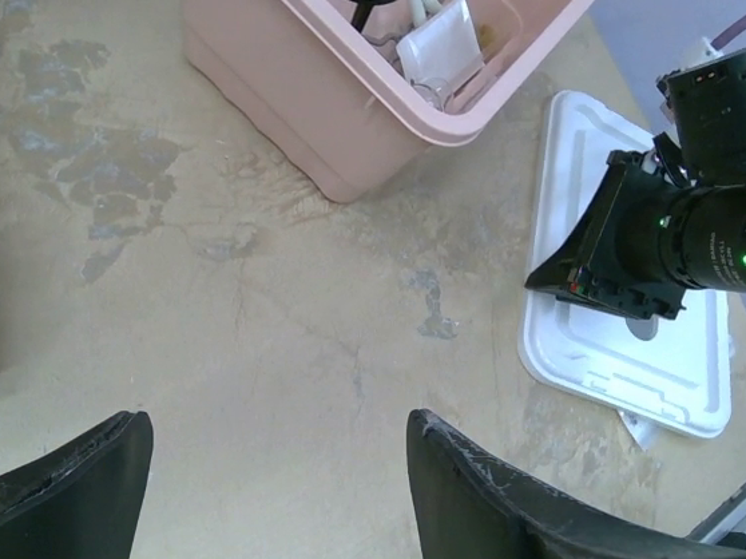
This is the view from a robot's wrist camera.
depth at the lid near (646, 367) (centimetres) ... 48
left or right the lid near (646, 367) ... right
